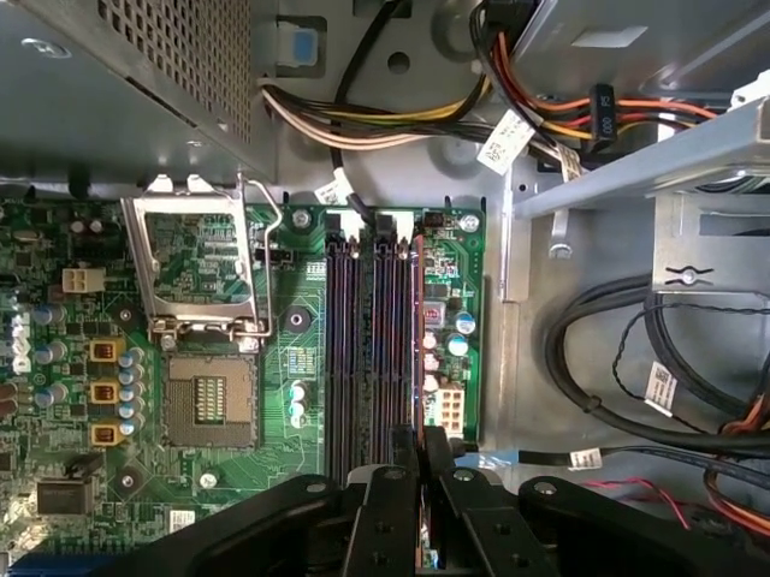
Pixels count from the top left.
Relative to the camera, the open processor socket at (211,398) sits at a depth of 8.2 inches.
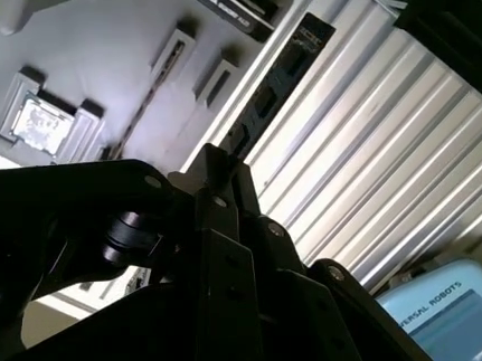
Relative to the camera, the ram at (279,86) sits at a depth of 5.8 inches.
